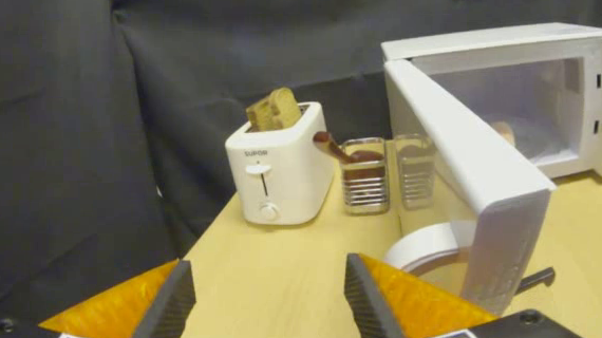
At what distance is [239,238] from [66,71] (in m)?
0.579

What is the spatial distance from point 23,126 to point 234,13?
1.977ft

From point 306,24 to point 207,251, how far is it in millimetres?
637

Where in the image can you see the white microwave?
(540, 80)

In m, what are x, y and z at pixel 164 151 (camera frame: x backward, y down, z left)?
(-0.928, -0.048, 0.398)

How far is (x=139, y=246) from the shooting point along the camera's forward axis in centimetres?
82.8

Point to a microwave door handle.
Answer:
(429, 247)

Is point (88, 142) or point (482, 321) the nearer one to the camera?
point (482, 321)

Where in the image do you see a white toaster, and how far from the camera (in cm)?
(275,175), 52.0 cm

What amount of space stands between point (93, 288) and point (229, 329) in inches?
21.41

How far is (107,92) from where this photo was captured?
72.4 centimetres

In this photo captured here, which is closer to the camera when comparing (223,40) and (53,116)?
(53,116)

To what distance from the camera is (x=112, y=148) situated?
0.749 meters

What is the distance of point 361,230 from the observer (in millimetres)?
528

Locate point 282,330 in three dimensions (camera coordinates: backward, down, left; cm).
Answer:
(-35.9, 21.9, 1.6)

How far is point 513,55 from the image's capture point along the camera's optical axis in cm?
37.6

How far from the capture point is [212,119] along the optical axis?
88.0cm

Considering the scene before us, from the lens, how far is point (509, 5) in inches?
27.87

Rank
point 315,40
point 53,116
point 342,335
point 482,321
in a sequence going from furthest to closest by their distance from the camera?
point 315,40, point 53,116, point 342,335, point 482,321

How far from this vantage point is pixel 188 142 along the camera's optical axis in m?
0.904
